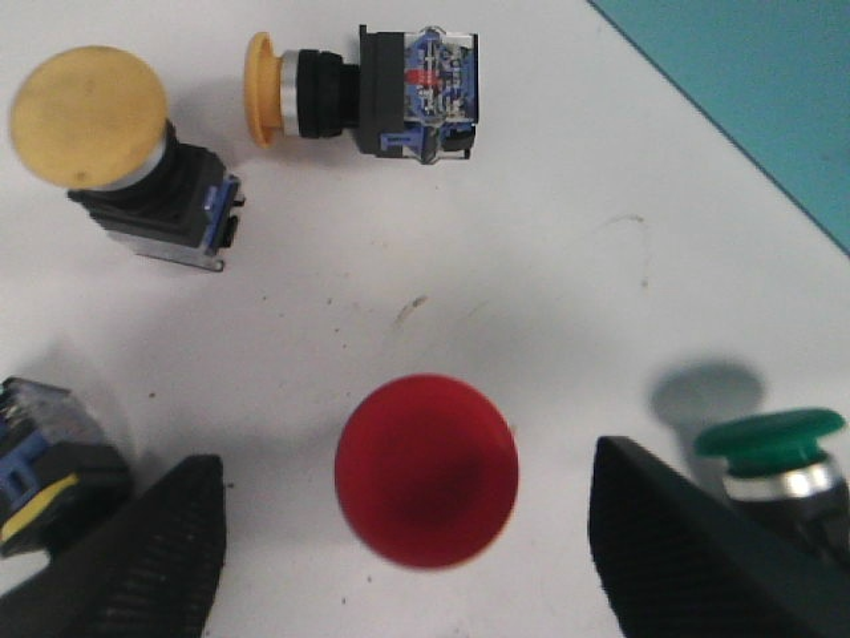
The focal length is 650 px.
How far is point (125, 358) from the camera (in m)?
0.217
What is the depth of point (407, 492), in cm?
13.4
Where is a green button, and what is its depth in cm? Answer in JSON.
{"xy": [777, 447], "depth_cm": 17.1}
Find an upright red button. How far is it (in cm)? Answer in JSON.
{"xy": [425, 484], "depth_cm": 13.4}
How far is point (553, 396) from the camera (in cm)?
21.2
